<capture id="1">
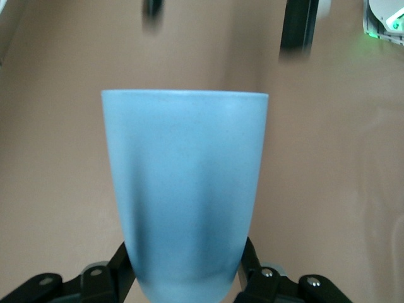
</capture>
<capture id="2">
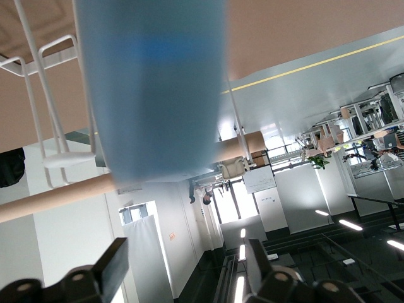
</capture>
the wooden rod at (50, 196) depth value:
18.1cm.
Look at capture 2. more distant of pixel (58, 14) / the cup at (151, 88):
Pixel (58, 14).
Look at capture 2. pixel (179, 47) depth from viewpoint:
12.6cm.
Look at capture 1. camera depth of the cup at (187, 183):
9.4cm.
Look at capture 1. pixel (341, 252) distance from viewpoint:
56.4cm.
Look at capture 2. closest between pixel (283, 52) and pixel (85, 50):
Pixel (85, 50).
